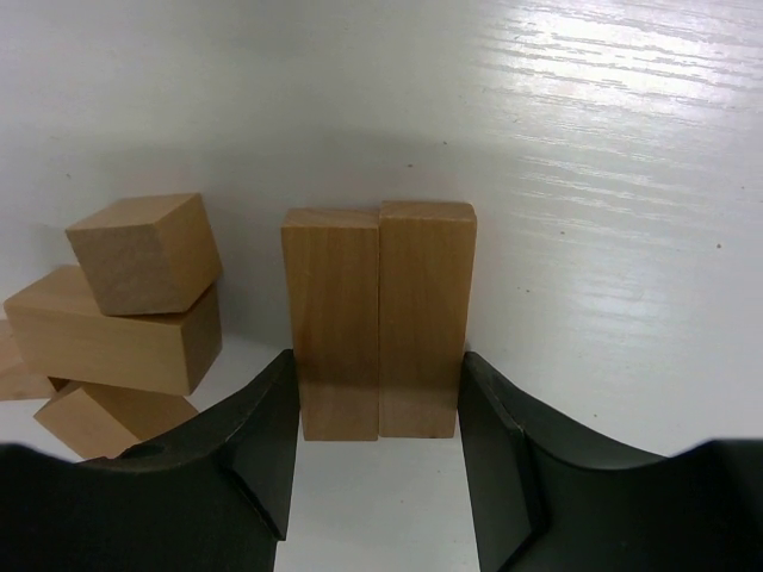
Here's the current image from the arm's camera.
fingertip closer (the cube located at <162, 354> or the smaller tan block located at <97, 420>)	cube
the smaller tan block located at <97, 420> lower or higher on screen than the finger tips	lower
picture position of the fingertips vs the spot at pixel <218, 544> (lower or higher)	higher
